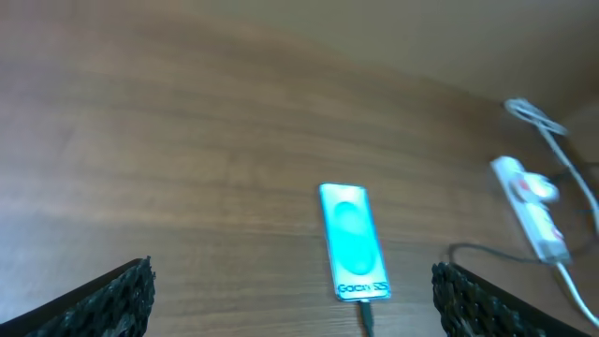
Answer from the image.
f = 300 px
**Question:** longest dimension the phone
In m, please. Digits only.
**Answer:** 0.143

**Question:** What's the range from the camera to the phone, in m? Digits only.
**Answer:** 0.347

